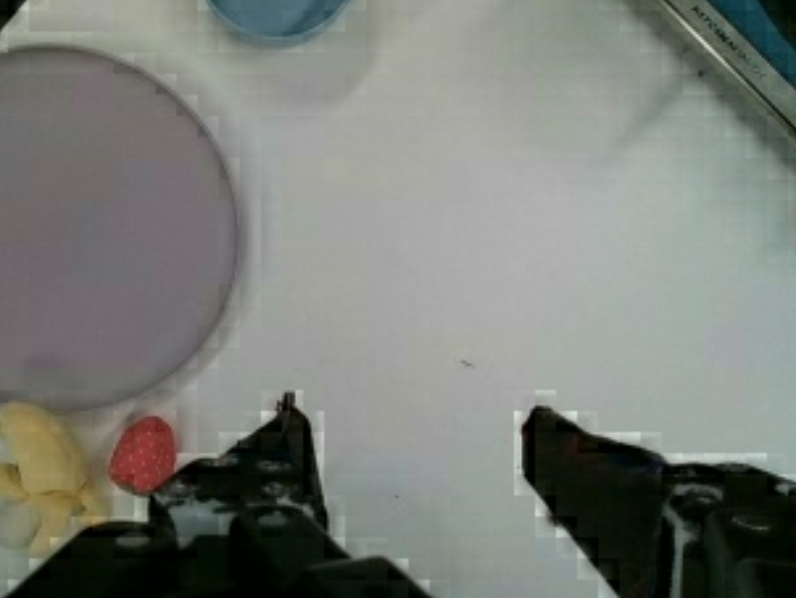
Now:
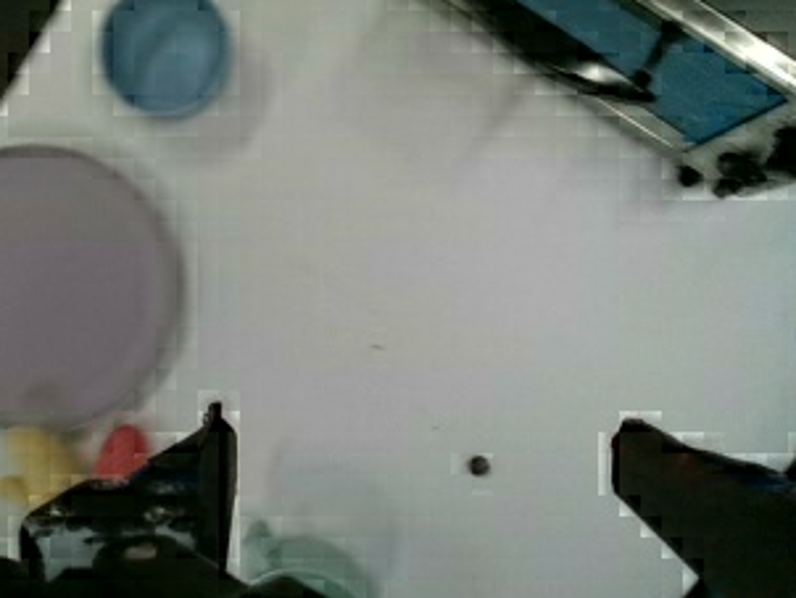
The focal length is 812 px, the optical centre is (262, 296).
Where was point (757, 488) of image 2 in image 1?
on the gripper
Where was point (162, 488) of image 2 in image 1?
on the gripper
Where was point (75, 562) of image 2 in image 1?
on the gripper
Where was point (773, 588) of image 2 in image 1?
on the gripper
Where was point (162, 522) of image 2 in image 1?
on the gripper
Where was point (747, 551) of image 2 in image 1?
on the gripper
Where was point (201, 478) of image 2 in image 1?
on the gripper
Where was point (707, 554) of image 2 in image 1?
on the gripper
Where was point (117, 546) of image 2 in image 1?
on the gripper
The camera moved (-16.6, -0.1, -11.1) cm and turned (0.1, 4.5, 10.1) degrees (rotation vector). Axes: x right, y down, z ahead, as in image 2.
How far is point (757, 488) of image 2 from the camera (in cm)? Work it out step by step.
Match in image 1: it moves with the camera, so can't triangulate
Depth by eye ≈ 12.7 cm
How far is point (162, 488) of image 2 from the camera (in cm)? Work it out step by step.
Match in image 1: it moves with the camera, so can't triangulate
Depth by eye ≈ 12.1 cm
